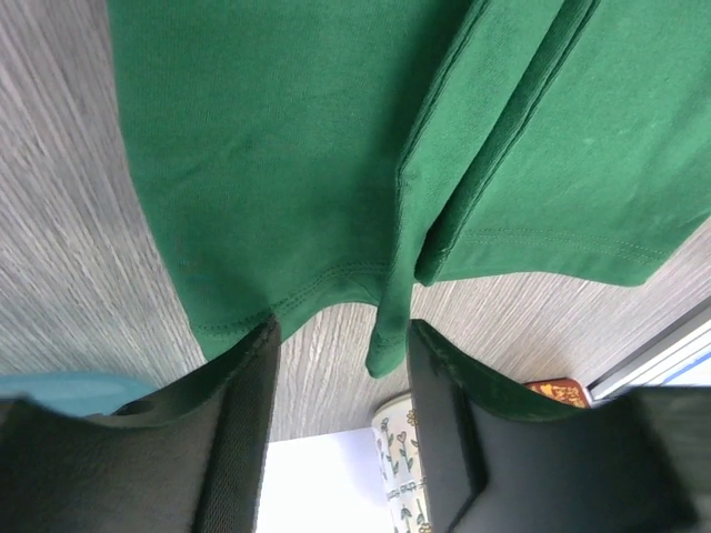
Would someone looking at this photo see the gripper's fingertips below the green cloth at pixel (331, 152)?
Yes.

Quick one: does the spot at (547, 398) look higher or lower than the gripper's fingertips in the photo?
The spot at (547, 398) is lower in the photo.

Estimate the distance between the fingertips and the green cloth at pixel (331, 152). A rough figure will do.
About 6 centimetres straight-line.

